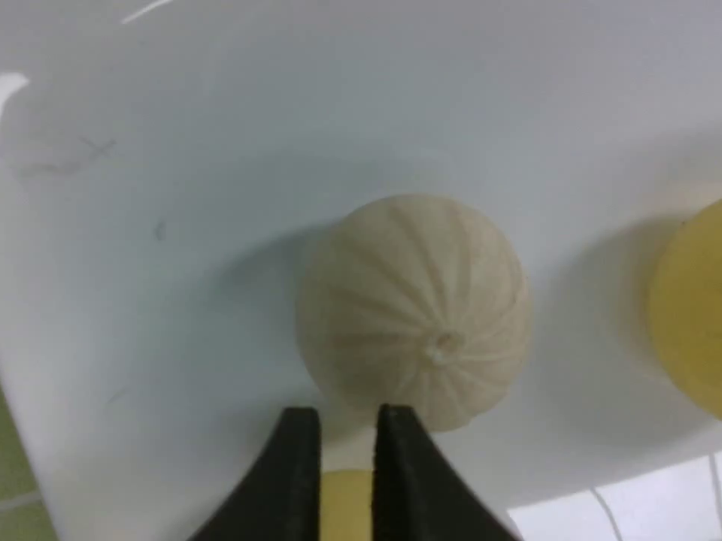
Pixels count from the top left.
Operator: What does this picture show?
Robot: A cream-coloured, bun-like object with grooves sits on a smooth white surface, with parts of two yellow objects nearby and dark gripper fingers at the bottom edge.
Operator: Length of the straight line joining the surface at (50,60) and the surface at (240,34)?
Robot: 0.041 metres.
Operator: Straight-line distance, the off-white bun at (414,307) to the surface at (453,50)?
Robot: 0.068 metres.
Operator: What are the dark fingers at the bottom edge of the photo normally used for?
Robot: They are used for gripping and picking things up.
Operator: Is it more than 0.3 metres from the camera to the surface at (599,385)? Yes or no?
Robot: No.
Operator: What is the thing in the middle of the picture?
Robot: It is a round, cream-coloured object that looks like a bun, with grooves running to a small dimple.
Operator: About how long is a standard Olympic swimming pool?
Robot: An Olympic swimming pool is 50 metres long.
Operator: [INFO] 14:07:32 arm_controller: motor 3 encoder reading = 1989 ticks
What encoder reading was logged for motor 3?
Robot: 1989 ticks
